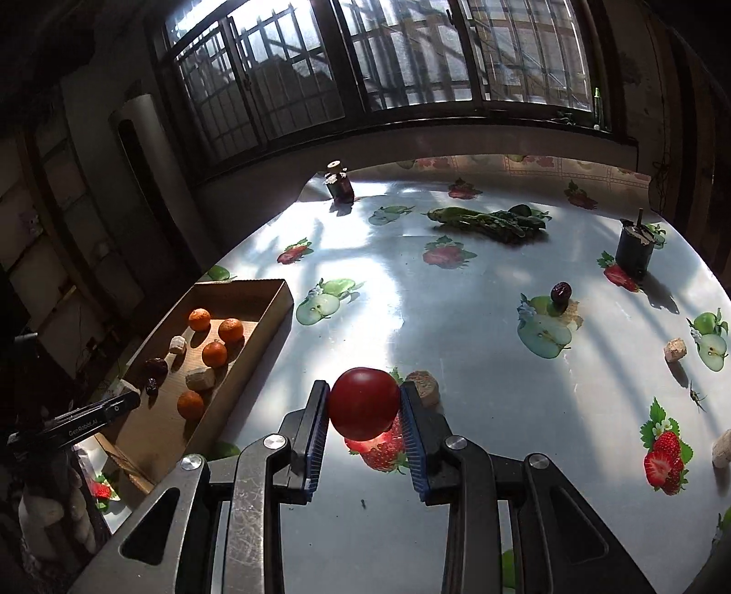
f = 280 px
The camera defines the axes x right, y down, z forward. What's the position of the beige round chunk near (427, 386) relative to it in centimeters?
[5.2, 5.5, 20.8]
